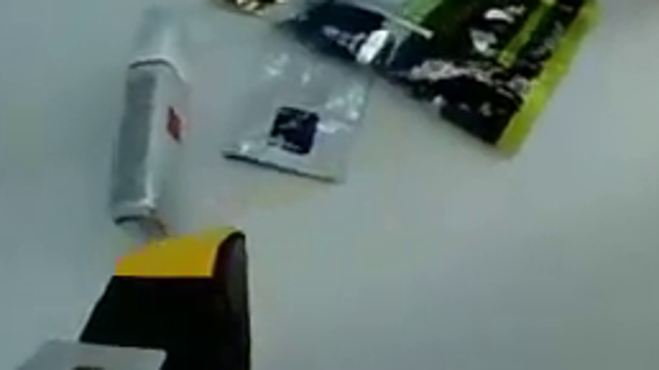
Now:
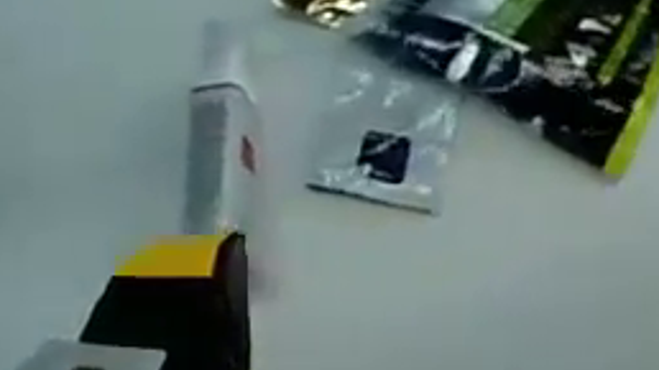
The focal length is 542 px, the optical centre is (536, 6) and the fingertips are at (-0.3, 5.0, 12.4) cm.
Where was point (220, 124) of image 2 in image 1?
[150, 95]
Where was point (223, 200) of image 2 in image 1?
[149, 164]
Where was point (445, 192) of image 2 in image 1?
[349, 163]
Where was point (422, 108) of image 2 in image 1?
[333, 88]
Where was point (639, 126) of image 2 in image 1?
[536, 107]
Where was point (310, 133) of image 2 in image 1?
[231, 109]
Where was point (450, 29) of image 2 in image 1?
[365, 17]
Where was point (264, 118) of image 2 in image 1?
[191, 94]
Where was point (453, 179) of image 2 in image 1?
[357, 152]
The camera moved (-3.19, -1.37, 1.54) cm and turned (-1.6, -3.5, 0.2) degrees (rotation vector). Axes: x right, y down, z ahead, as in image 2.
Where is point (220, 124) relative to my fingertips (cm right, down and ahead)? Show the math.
Match in image 1: (150, 95)
Lens distortion: noticeable, but triangulation still works here
Corrected for the turn = (150, 95) rotated by (1.6, 3.5, -0.2) degrees = (200, 78)
Shift in y = 78 - 124 = -46 px
Pixels from centre = 78 - 6 = 72 px
Depth = (focal length * move down - pixels from centre * move ahead) / shift = (542 * (-1.37) - 72 * 1.54) / (-46) = (-742.54 - 110.88) / (-46) = -853.42 / (-46) = 18.6 cm
Right of the camera ≈ -12.7 cm
Down from the camera ≈ 4.8 cm
From the fingertips = (right, down, depth) - fingertips = (-12.7, 4.8, 18.6) - (-0.3, 5.0, 12.4) = (-12.4, -0.2, 6.2) cm
If I closed now, would that point be between the fingertips? no
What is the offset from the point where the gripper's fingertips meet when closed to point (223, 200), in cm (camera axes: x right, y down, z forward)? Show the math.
Match in image 1: (149, 164)
Lens distortion: too large to triangulate
Depth ≈ 17.3 cm
Right of the camera ≈ -12.1 cm
Down from the camera ≈ 7.5 cm
From the fingertips = (right, down, depth) - fingertips = (-12.1, 7.5, 17.3) - (-0.3, 5.0, 12.4) = (-11.8, 2.5, 4.9) cm
If I closed now, would that point be between the fingertips? no
